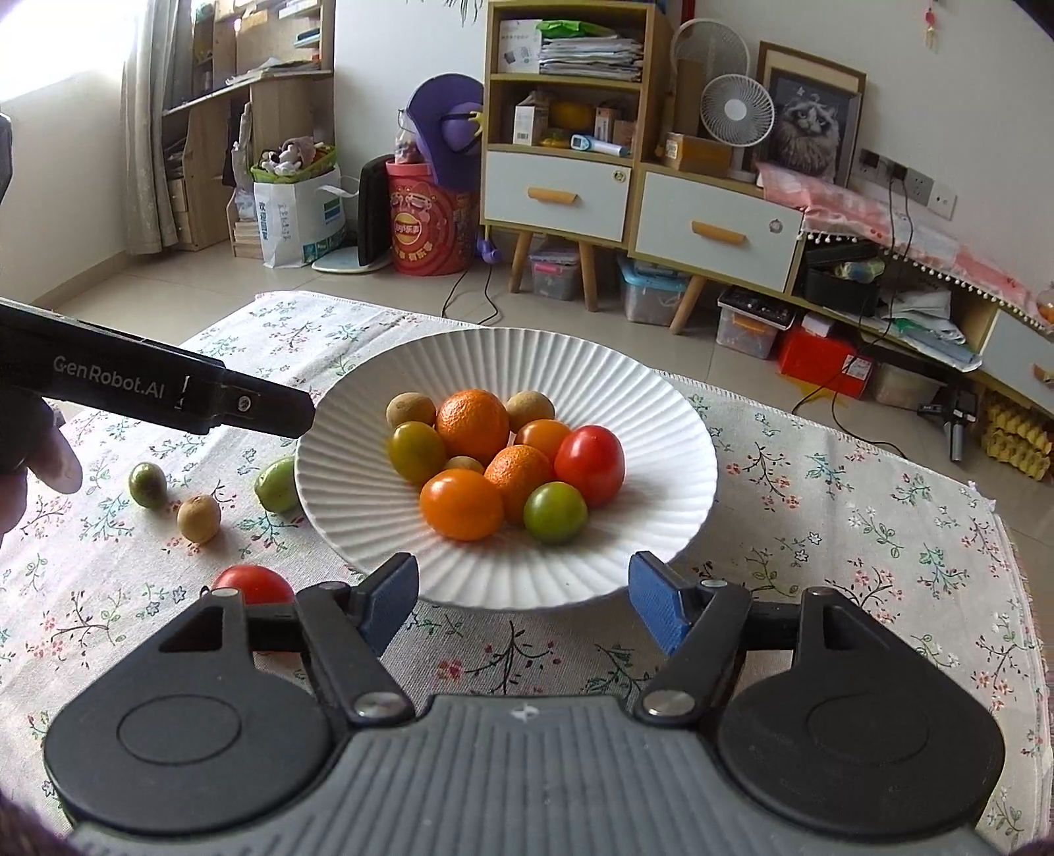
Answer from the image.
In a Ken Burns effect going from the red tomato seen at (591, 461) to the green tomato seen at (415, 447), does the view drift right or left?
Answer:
left
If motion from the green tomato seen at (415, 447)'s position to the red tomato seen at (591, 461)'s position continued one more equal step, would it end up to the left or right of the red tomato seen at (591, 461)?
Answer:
right
